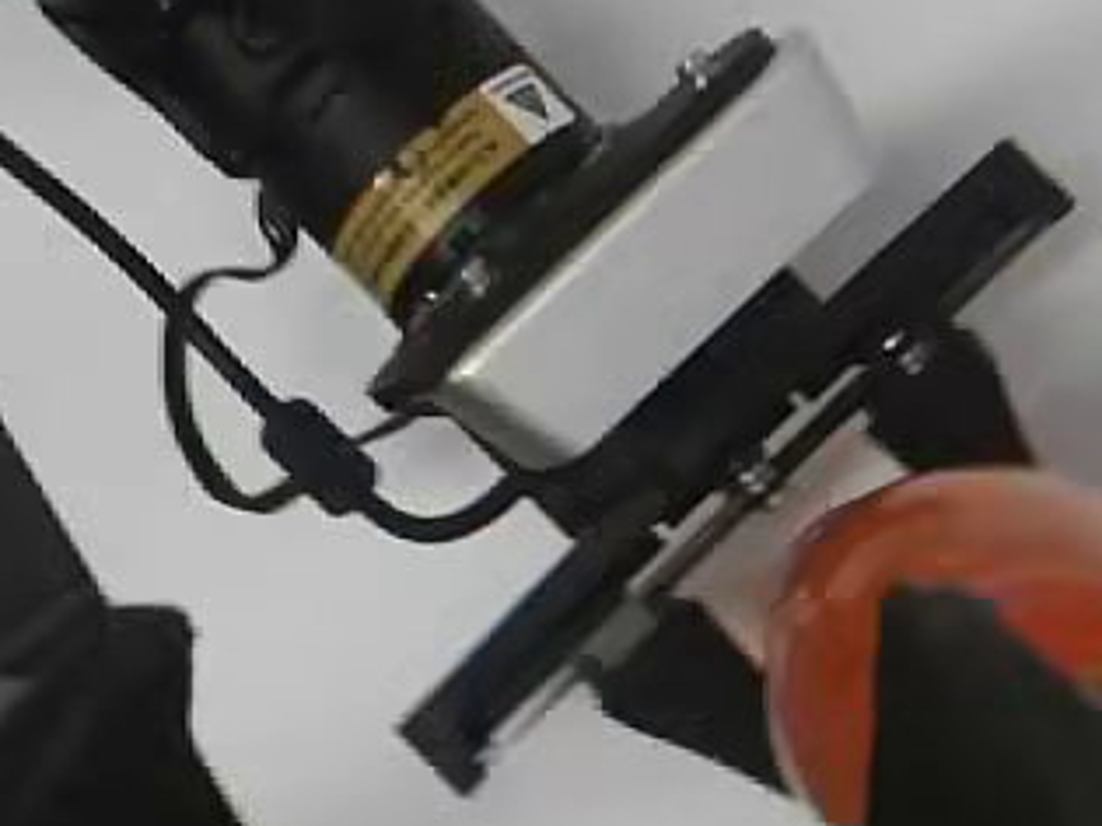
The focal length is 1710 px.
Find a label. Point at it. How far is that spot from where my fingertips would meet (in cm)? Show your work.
Where the fingertips would meet: pixel (537, 724), depth ~ 12.1 cm
Label: pixel (512, 113), depth ~ 31.4 cm
Ahead = object depth - fingertip depth = 31.4 - 12.1 = 19.3 cm
Right of the fingertips ~ -0.6 cm
Down from the fingertips ~ -7.1 cm
Total distance = sqrt(ahead**2 + right**2 + down**2) = sqrt(19.3**2 + (-0.6)**2 + (-7.1)**2) = 20.6 cm
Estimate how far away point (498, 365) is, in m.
0.242
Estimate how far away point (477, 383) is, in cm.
24.2
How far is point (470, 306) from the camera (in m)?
0.247
